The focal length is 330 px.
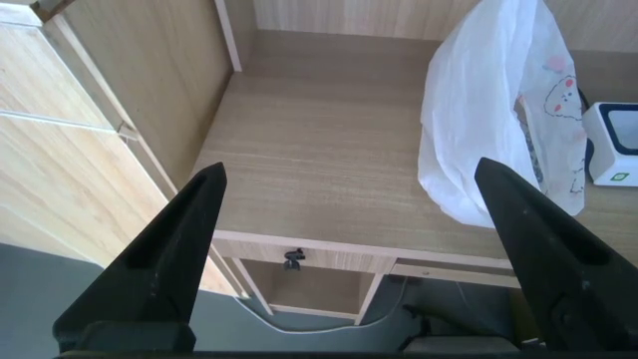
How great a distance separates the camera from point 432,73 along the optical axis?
19.03 inches

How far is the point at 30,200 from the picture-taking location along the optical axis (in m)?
0.652

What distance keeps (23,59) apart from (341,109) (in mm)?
399

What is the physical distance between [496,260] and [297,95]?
394 mm

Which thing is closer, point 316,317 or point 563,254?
point 563,254

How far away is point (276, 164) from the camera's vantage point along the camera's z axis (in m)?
0.482

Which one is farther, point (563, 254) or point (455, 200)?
point (455, 200)

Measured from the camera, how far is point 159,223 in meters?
0.093

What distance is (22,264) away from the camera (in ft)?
3.851

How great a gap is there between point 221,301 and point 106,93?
34.27 inches

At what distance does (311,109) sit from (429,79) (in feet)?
0.622

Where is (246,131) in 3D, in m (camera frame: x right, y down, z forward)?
(-0.115, -0.087, 0.517)

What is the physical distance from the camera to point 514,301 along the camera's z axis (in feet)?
3.362

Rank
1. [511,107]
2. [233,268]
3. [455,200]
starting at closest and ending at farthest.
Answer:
1. [511,107]
2. [455,200]
3. [233,268]

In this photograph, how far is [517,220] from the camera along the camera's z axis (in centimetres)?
10.1

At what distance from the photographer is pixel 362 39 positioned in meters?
0.659

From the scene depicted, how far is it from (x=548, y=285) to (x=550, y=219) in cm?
1.9

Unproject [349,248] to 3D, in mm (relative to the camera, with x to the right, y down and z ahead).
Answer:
(38, 80, 419)

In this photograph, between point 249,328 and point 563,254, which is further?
point 249,328

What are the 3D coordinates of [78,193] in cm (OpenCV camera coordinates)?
(-41.3, 1.3, 55.3)

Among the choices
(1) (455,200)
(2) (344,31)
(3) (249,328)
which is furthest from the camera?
(3) (249,328)

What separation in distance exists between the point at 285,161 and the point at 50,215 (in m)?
0.588

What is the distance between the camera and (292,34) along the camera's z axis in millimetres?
668
